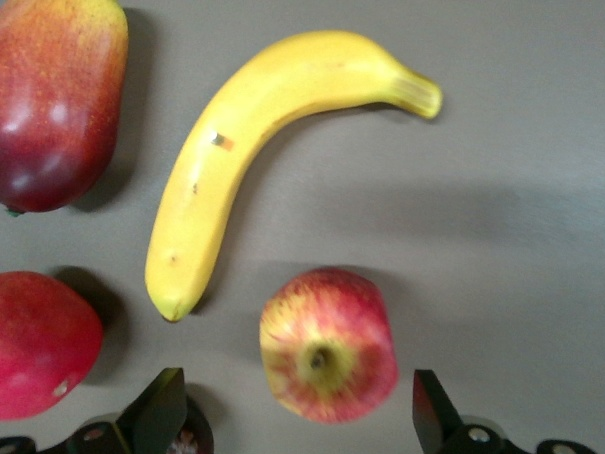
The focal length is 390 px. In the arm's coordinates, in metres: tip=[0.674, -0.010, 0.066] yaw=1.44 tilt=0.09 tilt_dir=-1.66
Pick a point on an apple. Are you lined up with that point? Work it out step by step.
Apple: at (329, 345)
Where the gripper would land: (301, 383)
Offset right in the picture: about 0.013 m
Offset up in the picture: about 0.017 m
Picture right, in the arm's axes = (cos(yaw), sin(yaw)) = (cos(1.44), sin(1.44)) = (0.130, 0.991)
Picture up, in the arm's axes = (-sin(yaw), cos(yaw)) = (-0.991, 0.130)
Move = offset right * picture right + offset up * picture up = 0.013 * (0.130, 0.991) + 0.017 * (-0.991, 0.130) = (-0.015, 0.015) m
Goal = tip + move = (0.674, -0.010) + (-0.015, 0.015) = (0.659, 0.005) m
Distance to move = sqrt((-0.015)^2 + 0.015^2) = 0.021 m
Lined up (within 0.02 m)? 0.021 >= 0.02, so no
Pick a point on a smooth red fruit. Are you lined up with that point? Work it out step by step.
Smooth red fruit: at (40, 345)
Where the gripper would land: (301, 383)
Offset right in the picture: about -0.132 m
Offset up in the picture: about 0.012 m
Picture right, in the arm's axes = (cos(yaw), sin(yaw)) = (cos(1.44), sin(1.44)) = (0.130, 0.991)
Picture up, in the arm's axes = (-sin(yaw), cos(yaw)) = (-0.991, 0.130)
Move = offset right * picture right + offset up * picture up = -0.132 * (0.130, 0.991) + 0.012 * (-0.991, 0.130) = (-0.029, -0.129) m
Goal = tip + move = (0.674, -0.010) + (-0.029, -0.129) = (0.645, -0.139) m
Distance to move = sqrt((-0.029)^2 + (-0.129)^2) = 0.132 m
Lined up (within 0.02 m)? 0.132 >= 0.02, so no
